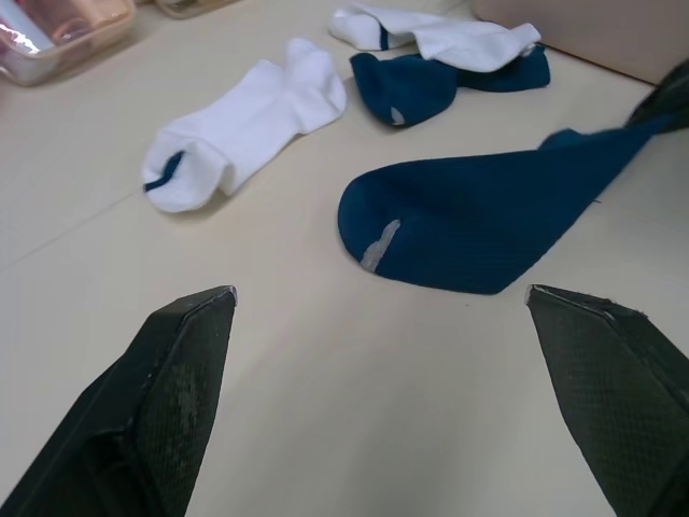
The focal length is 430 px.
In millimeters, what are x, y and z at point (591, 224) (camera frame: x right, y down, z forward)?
(149, -20, 254)

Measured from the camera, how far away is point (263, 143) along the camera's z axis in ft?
0.985

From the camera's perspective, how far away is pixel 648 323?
70 millimetres

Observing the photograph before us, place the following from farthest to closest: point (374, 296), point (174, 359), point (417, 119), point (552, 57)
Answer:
point (552, 57) > point (417, 119) > point (374, 296) > point (174, 359)

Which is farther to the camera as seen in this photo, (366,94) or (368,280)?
(366,94)

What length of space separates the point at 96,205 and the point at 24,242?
4.4cm

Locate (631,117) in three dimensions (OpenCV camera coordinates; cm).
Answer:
(22.0, -10.7, 32.2)

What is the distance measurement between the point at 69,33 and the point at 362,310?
1.102ft

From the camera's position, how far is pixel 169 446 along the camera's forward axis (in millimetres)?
63

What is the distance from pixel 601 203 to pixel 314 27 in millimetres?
312

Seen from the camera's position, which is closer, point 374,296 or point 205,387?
point 205,387

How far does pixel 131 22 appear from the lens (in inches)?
14.74

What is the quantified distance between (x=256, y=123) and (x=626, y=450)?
11.71 inches

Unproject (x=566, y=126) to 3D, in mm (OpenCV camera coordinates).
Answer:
(169, -99, 321)

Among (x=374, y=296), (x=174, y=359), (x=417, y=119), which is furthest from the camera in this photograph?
(x=417, y=119)

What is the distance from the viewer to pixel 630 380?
66 millimetres

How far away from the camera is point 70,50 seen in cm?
34.0

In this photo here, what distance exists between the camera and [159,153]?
277 mm

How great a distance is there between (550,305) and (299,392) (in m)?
0.128

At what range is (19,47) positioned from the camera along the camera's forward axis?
32.1 centimetres

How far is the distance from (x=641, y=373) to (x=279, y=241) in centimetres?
20.2

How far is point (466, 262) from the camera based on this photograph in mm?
233

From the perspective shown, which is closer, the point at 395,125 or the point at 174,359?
the point at 174,359
